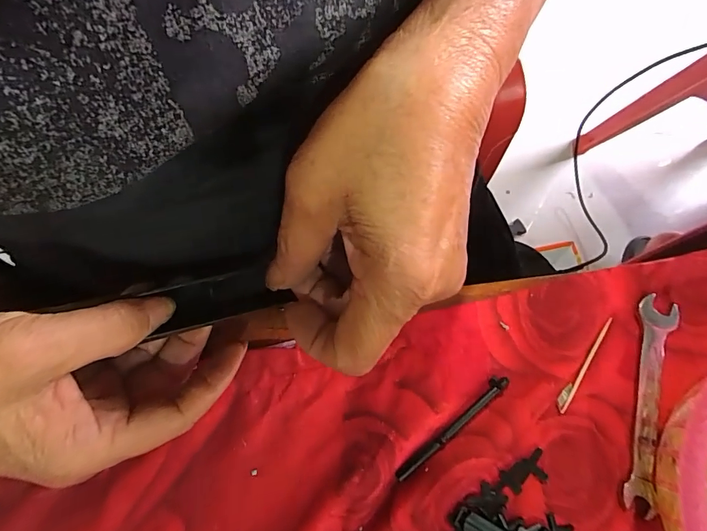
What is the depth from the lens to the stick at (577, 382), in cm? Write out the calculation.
Opposite edges: (613, 319), (558, 409)
Actual span parallel to the image plane ≈ 6.0 cm
Span in the image = √((613 − 558)² + (409 − 319)²) = 105 px
Focal length ≈ 400 px
Distance from the camera = focal length × actual span ÷ span in the image = 400 × 6.0 ÷ 105 = 22.9 cm
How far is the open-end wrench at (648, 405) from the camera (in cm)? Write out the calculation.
Opposite edges: (652, 293), (634, 506)
Actual span parallel to the image plane ≈ 11.9 cm
Span in the image = √((652 − 634)² + (506 − 293)²) = 214 px
Distance from the camera = focal length × actual span ÷ span in the image = 400 × 11.9 ÷ 214 = 22.2 cm
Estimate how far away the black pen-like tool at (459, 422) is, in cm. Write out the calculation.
Opposite edges: (397, 480), (505, 377)
Actual span parallel to the image plane ≈ 8.1 cm
Span in the image = √((505 − 397)² + (480 − 377)²) = 149 px
Distance from the camera = focal length × actual span ÷ span in the image = 400 × 8.1 ÷ 149 = 21.7 cm
